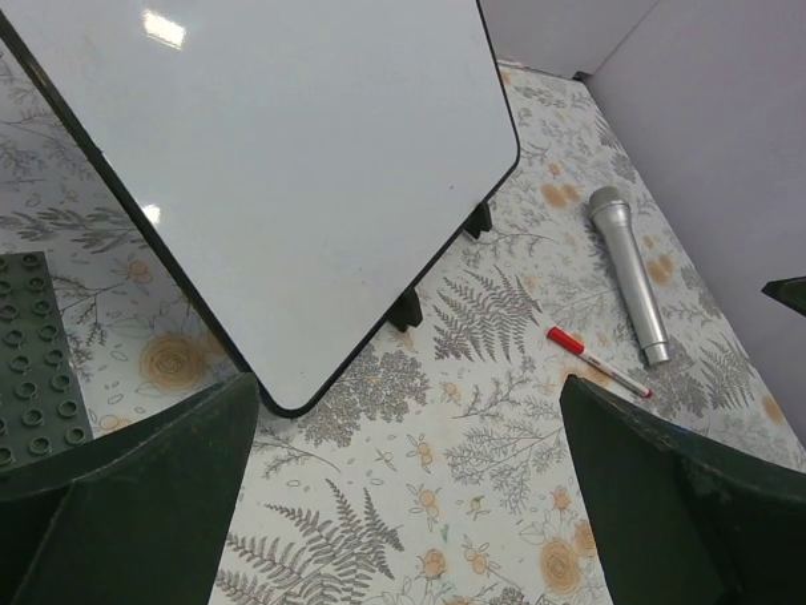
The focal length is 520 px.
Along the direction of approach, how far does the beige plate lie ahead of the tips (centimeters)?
beige plate not visible
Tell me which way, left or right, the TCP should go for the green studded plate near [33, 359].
left
